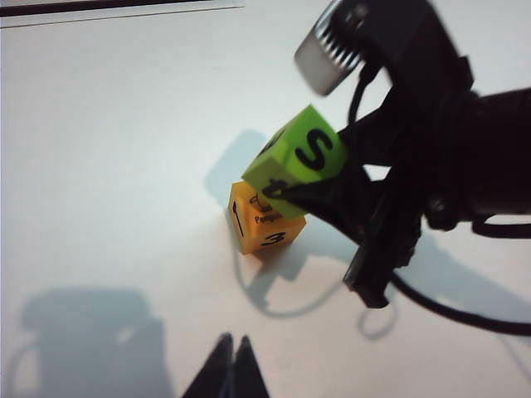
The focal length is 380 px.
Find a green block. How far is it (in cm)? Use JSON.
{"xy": [304, 152], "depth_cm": 25.0}
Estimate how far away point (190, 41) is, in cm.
43.1
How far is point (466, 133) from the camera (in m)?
0.174
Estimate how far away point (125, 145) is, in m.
0.367
